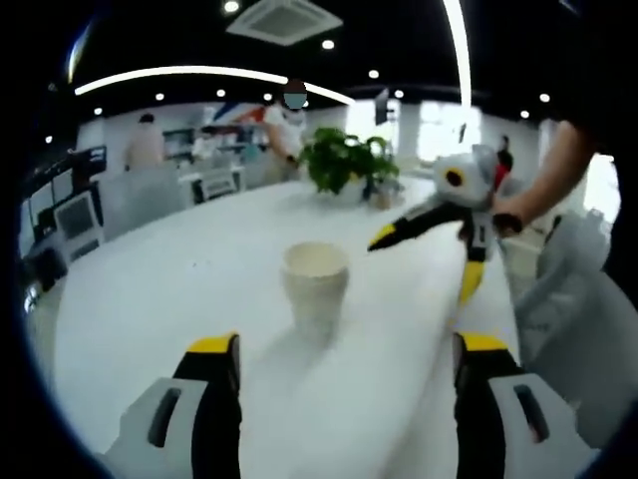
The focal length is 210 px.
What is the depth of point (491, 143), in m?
3.947
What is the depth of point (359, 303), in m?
0.318
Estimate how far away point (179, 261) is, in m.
0.394
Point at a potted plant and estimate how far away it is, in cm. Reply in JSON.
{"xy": [344, 164], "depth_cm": 68.9}
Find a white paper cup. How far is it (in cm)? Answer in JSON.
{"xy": [315, 266], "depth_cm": 24.0}
